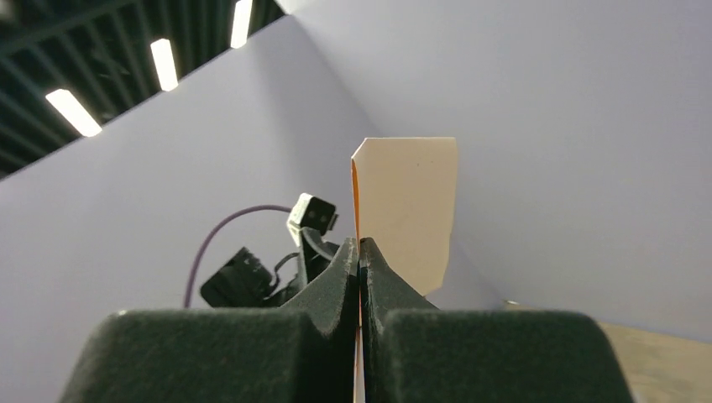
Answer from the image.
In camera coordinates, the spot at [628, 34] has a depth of 15.6 inches.
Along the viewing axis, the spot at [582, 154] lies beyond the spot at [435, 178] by 14.7 inches.
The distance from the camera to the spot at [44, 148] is 95.8 inches.
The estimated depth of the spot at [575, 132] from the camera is 20.4 inches.
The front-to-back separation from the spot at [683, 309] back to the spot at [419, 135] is 9.7 inches.
